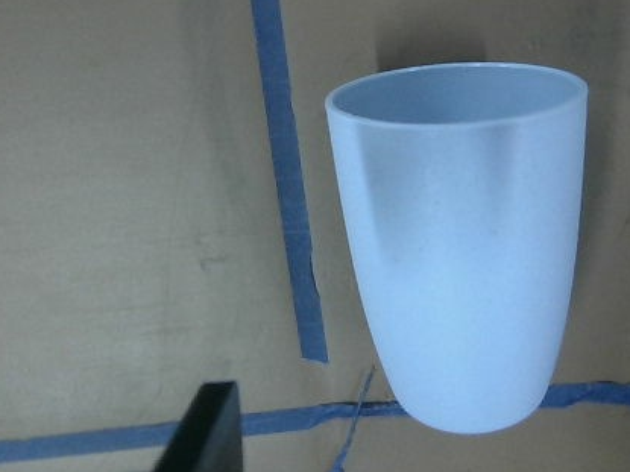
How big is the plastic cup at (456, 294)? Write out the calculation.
Actual size ≈ 12.2 cm
Edges: (456, 64), (456, 431)
Apparent size = 431 - 64 = 367 px
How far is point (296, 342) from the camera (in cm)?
27.3
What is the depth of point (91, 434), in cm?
27.8
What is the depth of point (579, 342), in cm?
27.7
